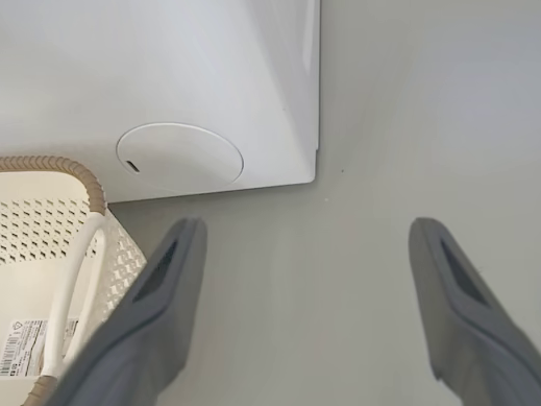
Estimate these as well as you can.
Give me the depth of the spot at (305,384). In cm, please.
The camera's distance to the spot at (305,384) comes out to 41 centimeters.
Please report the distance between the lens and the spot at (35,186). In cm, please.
Measured from the camera, the spot at (35,186) is 43 centimeters away.
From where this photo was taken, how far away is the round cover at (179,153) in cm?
The camera sees the round cover at (179,153) at a depth of 45 centimeters.
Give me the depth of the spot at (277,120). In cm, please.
The spot at (277,120) has a depth from the camera of 40 centimeters.
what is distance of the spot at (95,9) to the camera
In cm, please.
The depth of the spot at (95,9) is 31 centimeters.
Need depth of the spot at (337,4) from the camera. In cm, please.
The camera sees the spot at (337,4) at a depth of 61 centimeters.
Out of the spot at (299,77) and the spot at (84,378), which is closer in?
Of the spot at (299,77) and the spot at (84,378), the camera is closer to the spot at (84,378).
